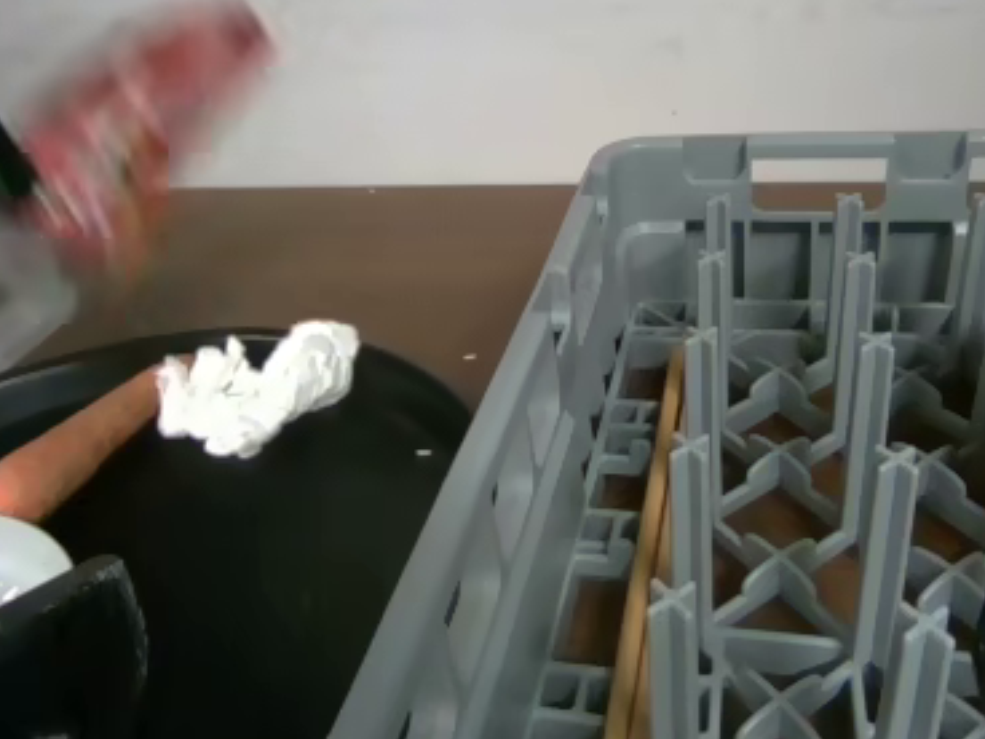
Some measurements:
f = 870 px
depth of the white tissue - 0.391m
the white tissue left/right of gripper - left
